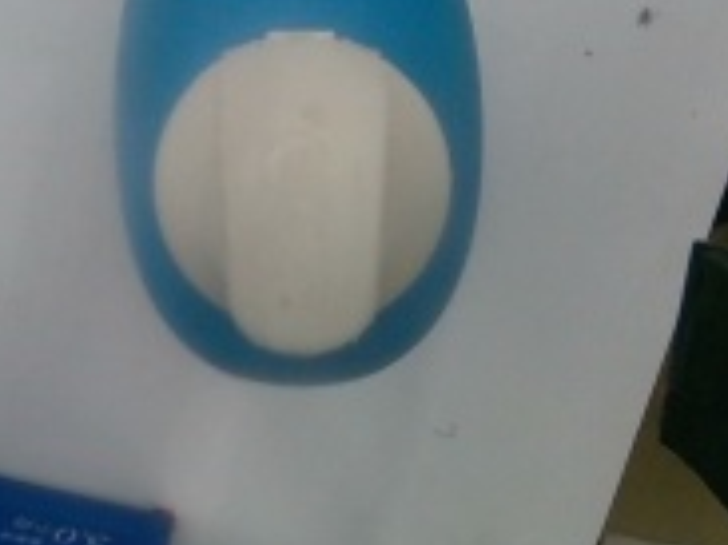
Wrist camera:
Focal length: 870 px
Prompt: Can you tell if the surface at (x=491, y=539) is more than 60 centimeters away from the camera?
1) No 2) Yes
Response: 1) No

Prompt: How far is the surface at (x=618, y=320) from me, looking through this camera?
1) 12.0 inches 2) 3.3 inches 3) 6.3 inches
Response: 1) 12.0 inches

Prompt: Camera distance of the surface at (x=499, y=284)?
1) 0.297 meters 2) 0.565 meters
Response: 1) 0.297 meters

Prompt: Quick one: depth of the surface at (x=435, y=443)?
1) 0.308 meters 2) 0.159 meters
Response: 1) 0.308 meters

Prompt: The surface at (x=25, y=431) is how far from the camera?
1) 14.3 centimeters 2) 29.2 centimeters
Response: 2) 29.2 centimeters

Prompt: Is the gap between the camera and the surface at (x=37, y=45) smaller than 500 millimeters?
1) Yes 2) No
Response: 1) Yes

